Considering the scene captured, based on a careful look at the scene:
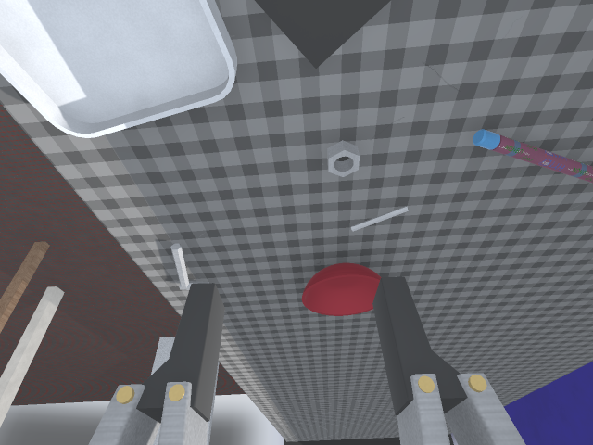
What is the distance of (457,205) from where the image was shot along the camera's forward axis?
0.25 m

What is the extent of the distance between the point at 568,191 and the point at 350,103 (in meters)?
0.19

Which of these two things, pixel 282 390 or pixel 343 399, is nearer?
pixel 282 390

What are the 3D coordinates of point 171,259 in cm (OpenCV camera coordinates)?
(-11.5, 3.4, 30.0)

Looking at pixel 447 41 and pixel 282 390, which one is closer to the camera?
pixel 447 41

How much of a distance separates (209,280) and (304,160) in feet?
0.59

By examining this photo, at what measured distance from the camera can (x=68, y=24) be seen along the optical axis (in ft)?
0.49

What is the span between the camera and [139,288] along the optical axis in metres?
2.08

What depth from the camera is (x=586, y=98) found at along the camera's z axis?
0.615ft

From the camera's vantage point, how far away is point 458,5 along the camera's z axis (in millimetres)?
149

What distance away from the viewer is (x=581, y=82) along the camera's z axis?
0.18 metres

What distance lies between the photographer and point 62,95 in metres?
0.17

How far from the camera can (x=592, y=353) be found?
0.55 meters

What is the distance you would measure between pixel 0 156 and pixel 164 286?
1.41 meters

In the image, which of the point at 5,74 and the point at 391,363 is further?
the point at 5,74

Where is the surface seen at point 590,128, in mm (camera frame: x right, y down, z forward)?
(183, -59, 203)

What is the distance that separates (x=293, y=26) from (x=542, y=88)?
143 millimetres
